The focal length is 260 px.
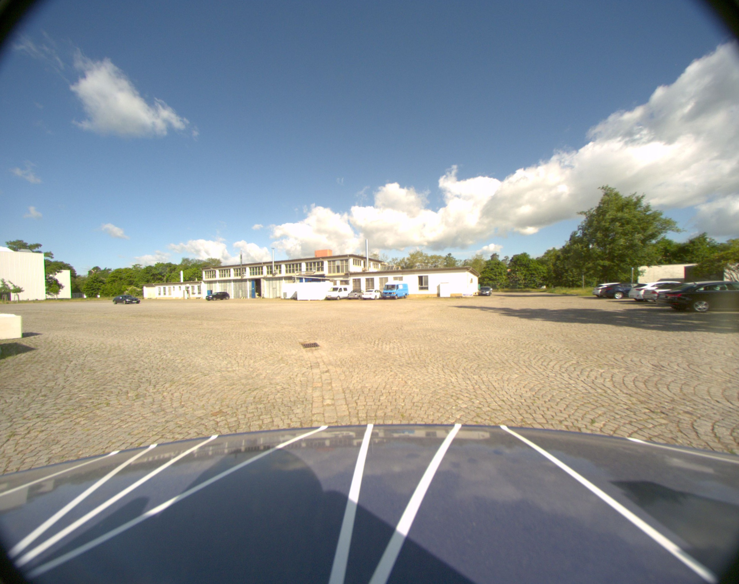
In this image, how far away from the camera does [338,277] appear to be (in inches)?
1792

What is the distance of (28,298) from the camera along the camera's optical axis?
2986 inches

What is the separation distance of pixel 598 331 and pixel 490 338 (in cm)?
414

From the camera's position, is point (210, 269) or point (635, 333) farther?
point (210, 269)

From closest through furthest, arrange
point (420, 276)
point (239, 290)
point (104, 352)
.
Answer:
1. point (104, 352)
2. point (420, 276)
3. point (239, 290)

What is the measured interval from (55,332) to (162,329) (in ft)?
14.2

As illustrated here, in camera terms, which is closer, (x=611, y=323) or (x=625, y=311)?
(x=611, y=323)

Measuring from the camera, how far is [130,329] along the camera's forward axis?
12693mm

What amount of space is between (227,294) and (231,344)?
49.0m

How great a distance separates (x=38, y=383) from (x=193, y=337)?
16.0ft

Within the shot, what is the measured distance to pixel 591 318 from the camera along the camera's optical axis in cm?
1189

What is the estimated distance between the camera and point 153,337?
9.73 meters

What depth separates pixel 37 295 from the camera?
77.4 m

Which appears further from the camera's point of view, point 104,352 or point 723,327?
point 723,327

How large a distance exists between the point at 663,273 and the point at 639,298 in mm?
41725

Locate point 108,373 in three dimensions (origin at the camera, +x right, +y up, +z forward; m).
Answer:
(-5.43, -1.62, 5.37)

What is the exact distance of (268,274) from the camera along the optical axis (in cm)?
5298

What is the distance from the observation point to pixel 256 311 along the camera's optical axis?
20.9 metres

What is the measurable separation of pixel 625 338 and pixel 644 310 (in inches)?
404

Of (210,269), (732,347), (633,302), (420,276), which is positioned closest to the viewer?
(732,347)

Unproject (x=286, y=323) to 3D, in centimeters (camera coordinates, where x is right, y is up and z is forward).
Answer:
(-433, -145, 1328)

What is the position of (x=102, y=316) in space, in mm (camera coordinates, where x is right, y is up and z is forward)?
(-21746, -1729, 21033)

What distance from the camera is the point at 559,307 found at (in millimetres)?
18455
